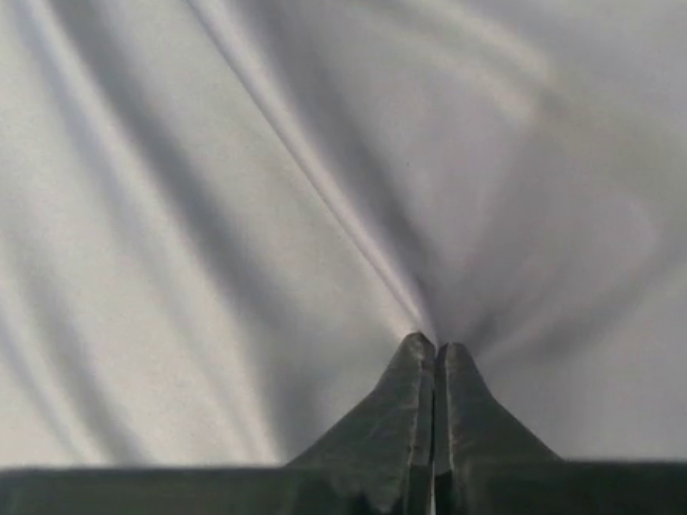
Depth of point <591, 158> from the viewer (cm)? Leave out the unit.
Answer: 19.9
Compute the norm of the vector from point <98, 165> to point <372, 169>. Answer in cm. Leave out the unit.
Answer: 8.2
From this vantage point, how far off is point <372, 169> (cm)? Leave out the unit.
Answer: 20.6
Estimate the camera's range to point <64, 306>. Answer in cm. Leave out the unit.
Answer: 22.0
How much distance lies between point <591, 158> and point <386, 238>, point to point (cm)? Leave out the unit.
Answer: 6.8
At what distance from the camera does point <98, 165> appear (cm)? Leave out the unit.
Answer: 21.4
Distance of point <397, 224> from the lens (cm)? Leave out the unit.
Answer: 20.5
